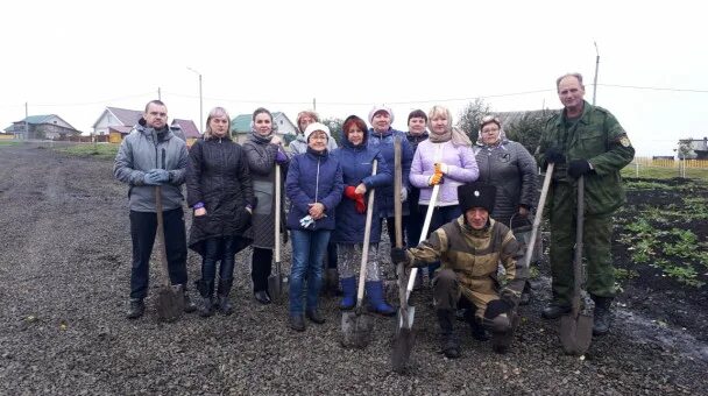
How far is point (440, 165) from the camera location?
473 centimetres

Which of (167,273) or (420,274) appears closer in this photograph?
(167,273)

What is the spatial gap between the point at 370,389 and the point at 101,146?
38.6 metres

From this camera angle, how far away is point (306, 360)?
155 inches

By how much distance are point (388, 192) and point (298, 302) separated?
4.88 ft

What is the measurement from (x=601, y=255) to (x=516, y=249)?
0.98 m

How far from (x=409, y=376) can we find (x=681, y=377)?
2011 mm

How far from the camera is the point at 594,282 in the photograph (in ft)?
14.8

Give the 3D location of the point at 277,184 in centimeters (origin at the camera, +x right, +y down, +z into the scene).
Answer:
(-78, -14, 509)

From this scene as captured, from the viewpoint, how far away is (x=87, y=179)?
57.9 ft

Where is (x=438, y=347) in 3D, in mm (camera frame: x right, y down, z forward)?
(713, 1264, 4180)

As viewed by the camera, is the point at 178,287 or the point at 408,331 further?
the point at 178,287

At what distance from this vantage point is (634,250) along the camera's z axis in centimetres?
761

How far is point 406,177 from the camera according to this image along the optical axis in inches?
205

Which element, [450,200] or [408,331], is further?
[450,200]

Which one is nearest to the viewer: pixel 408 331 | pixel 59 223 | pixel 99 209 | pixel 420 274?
pixel 408 331

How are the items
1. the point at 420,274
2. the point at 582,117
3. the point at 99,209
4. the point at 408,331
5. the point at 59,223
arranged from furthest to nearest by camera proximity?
1. the point at 99,209
2. the point at 59,223
3. the point at 420,274
4. the point at 582,117
5. the point at 408,331

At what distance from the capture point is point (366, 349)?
414 centimetres

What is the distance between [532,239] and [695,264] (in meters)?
3.45

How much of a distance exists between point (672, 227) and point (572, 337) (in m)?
6.76

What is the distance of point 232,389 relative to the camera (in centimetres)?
348

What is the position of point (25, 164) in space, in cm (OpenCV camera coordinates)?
(-1489, -150, 2241)

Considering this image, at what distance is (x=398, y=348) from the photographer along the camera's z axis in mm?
3762
